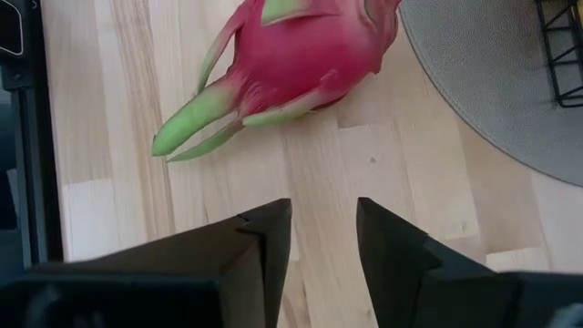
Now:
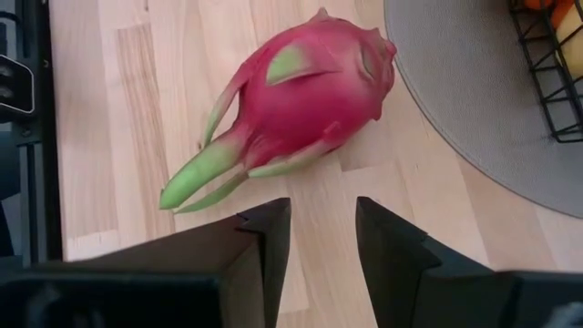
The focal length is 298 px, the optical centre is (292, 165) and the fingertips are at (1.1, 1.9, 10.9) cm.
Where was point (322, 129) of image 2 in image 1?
[318, 77]
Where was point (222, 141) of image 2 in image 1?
[216, 87]
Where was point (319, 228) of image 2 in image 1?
[313, 184]
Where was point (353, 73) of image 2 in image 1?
[354, 17]
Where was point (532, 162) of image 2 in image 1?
[532, 126]
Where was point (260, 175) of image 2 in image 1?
[255, 123]
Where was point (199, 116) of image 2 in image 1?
[195, 66]
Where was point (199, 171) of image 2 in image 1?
[193, 117]
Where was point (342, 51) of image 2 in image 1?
out of view
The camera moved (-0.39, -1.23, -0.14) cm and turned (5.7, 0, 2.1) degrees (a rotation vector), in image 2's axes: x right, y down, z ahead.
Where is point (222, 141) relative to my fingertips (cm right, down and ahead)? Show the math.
Same point in image 1: (216, 87)
Lens distortion: small
Without the rotation = (216, 87) rotated by (-5.7, 0, -2.1) degrees = (215, 121)
Shift in y = 121 - 141 = -20 px
Pixels from centre = 121 - 165 = -44 px
Depth = (focal length · move down - pixels from centre · move ahead) / shift = (298 · (-1.23) - (-44) · (-0.14)) / (-20) = (-366.54 - 6.16) / (-20) = -372.7 / (-20) = 18.6 cm
Right of the camera = (x - centre x) · depth / focal length = (222 - 292) · 18.6 / 298 = -4.4 cm
Down from the camera = (y - centre y) · depth / focal length = (141 - 165) · 18.6 / 298 = -1.5 cm
From the fingertips = (right, down, depth) - fingertips = (-4.4, -1.5, 18.6) - (1.1, 1.9, 10.9) = (-5.5, -3.4, 7.7) cm
Between the fingers? no
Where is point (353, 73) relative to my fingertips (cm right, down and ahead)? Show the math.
Same point in image 1: (354, 17)
Lens distortion: small
Without the rotation = (354, 17) rotated by (-5.7, 0, -2.1) degrees = (347, 50)
Shift in y = 50 - 73 = -23 px
Pixels from centre = 50 - 165 = -115 px
Depth = (focal length · move down - pixels from centre · move ahead) / shift = (298 · (-1.23) - (-115) · (-0.14)) / (-23) = (-366.54 - 16.1) / (-23) = -382.64 / (-23) = 16.6 cm
Right of the camera = (x - centre x) · depth / focal length = (353 - 292) · 16.6 / 298 = 3.4 cm
Down from the camera = (y - centre y) · depth / focal length = (73 - 165) · 16.6 / 298 = -5.1 cm
From the fingertips = (right, down, depth) - fingertips = (3.4, -5.1, 16.6) - (1.1, 1.9, 10.9) = (2.3, -7.0, 5.7) cm
Between the fingers? no
